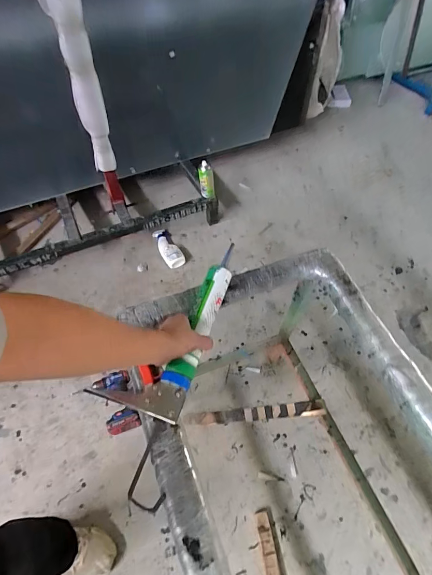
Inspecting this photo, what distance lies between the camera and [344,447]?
1023mm

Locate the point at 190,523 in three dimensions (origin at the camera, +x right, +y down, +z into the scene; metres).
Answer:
(-0.039, 0.357, 0.510)

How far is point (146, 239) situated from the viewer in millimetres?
1834

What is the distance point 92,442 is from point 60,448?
12.1cm

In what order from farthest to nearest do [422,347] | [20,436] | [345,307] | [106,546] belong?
[422,347] > [20,436] > [106,546] > [345,307]

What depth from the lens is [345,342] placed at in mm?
1523

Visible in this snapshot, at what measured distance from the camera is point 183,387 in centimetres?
59.4

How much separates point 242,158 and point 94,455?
1764 millimetres

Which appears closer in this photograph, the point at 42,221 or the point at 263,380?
the point at 263,380

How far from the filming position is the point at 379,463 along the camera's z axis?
126.7 cm

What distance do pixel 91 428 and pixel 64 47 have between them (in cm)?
137.2

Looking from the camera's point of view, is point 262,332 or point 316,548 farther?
point 262,332

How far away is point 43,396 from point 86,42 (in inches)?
52.47

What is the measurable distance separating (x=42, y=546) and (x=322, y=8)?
2422 mm

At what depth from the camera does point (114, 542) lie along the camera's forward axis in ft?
3.539

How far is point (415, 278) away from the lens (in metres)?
1.740

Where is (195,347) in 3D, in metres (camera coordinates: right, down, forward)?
(-0.036, 0.102, 0.575)

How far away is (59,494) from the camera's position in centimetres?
118.4

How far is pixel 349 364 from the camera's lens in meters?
1.482

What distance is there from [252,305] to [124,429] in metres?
0.761

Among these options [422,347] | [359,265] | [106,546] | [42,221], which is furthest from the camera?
[42,221]

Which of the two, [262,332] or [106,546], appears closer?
[106,546]

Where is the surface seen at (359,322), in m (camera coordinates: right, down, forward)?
(0.305, 0.075, 0.718)
